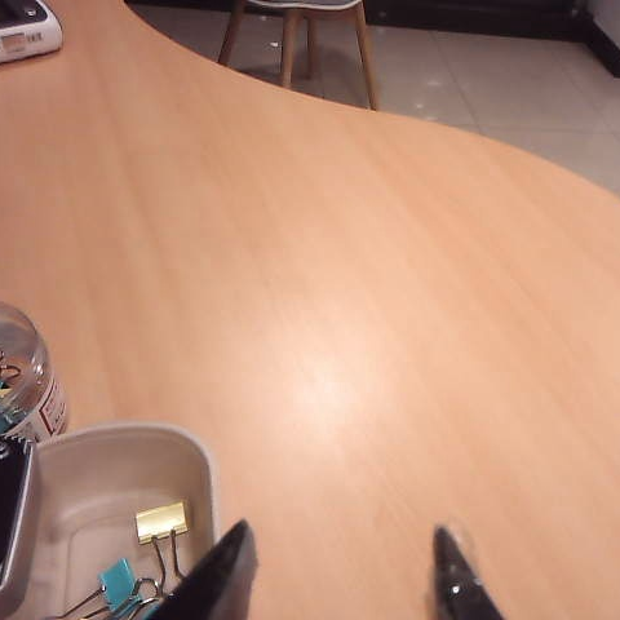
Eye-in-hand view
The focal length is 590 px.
From where this photo was taken, how far away is the yellow clip at <158, 522>?
a. 33.1 cm
b. 18.0 cm
=> a
distance gripper fingertips→the jar?
a. 51.1 cm
b. 30.2 cm
c. 17.8 cm
=> b
Compared with the jaws, is the yellow clip at <158, 522> on the left or the right?
a. right
b. left
=> b
